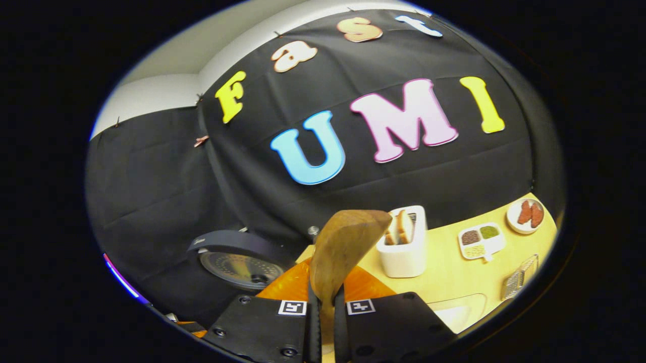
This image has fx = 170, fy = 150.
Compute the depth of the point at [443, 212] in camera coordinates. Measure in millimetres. 564 millimetres
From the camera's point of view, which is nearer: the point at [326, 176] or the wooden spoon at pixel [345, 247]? the wooden spoon at pixel [345, 247]
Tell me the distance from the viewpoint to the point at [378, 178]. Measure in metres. 0.628 metres
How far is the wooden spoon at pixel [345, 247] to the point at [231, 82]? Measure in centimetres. 112.0 centimetres
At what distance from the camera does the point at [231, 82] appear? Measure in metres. 0.674 metres
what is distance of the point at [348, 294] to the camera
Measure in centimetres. 7.6 centimetres
